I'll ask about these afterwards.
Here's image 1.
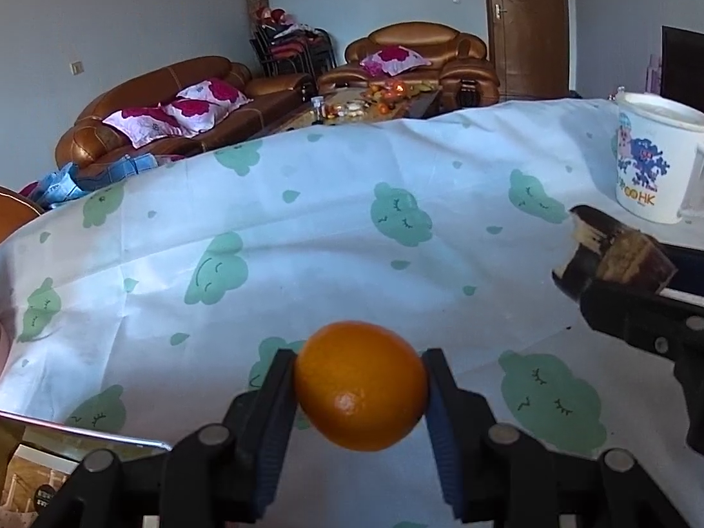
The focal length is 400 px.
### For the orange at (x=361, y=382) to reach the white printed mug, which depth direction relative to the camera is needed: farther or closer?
farther

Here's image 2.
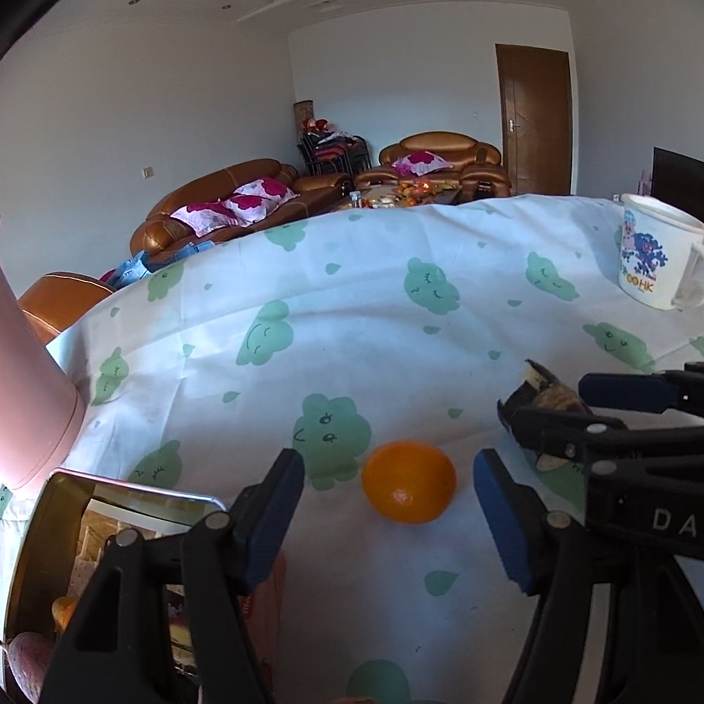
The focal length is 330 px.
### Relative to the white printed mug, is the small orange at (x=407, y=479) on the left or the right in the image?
left

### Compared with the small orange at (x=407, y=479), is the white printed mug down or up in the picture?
up

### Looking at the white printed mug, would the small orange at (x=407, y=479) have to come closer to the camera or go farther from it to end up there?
farther

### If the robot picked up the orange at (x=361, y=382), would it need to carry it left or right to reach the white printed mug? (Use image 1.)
right

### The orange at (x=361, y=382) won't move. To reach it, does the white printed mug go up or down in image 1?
down

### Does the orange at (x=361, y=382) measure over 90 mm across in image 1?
no

